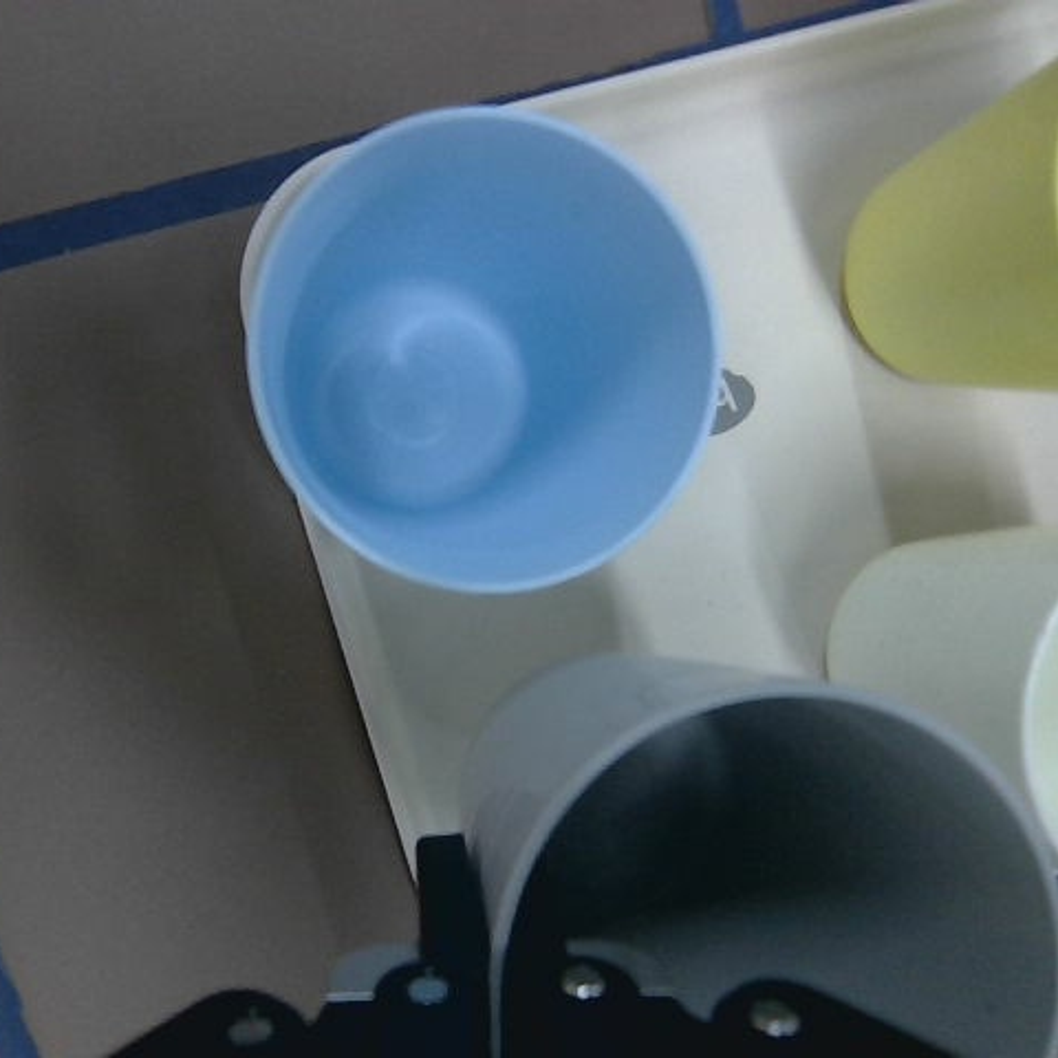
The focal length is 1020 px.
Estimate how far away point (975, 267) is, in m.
0.196
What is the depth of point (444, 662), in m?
0.243
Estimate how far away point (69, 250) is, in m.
0.228
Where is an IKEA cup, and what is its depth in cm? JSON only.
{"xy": [481, 309], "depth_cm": 22.9}
